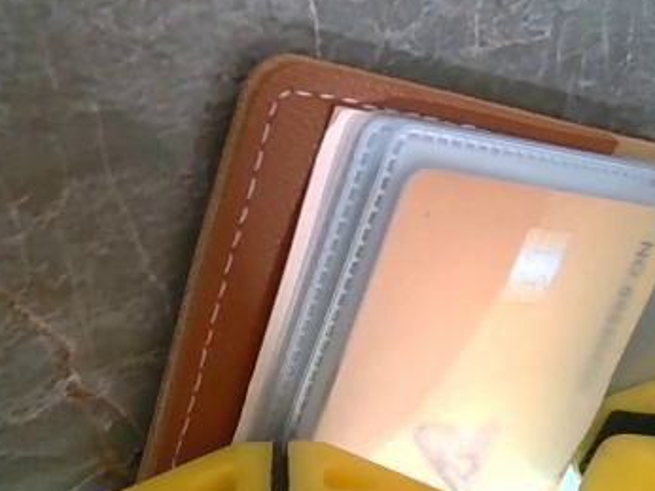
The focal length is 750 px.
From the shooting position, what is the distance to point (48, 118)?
68mm

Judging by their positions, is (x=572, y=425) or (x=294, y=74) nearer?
(x=294, y=74)

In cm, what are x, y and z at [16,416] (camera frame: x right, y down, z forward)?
(-3.4, 1.9, 8.1)

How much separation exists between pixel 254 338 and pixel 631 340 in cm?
7.6

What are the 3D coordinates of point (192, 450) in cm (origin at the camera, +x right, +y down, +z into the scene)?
(-1.6, 2.5, 9.0)

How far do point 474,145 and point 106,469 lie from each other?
59mm

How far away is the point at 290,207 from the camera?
0.268 ft

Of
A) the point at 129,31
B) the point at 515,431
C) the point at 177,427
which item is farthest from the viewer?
the point at 515,431

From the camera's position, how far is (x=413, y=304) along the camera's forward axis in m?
0.10

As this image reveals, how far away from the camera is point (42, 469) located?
86 millimetres

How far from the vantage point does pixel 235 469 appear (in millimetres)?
82

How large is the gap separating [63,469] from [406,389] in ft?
0.14

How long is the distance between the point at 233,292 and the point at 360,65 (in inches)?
1.16

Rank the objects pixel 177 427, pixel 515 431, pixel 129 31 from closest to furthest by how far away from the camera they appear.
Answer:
pixel 129 31 < pixel 177 427 < pixel 515 431

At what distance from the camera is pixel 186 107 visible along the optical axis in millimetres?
75

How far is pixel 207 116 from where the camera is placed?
7.7 cm

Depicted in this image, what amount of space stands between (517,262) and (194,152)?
4.7 centimetres

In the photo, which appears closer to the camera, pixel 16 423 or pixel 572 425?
pixel 16 423

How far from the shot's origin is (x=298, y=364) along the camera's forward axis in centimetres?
9.0

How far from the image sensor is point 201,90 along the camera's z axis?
75 millimetres

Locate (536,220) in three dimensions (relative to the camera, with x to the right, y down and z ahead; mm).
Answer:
(27, -3, 99)

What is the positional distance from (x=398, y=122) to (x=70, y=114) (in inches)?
1.37
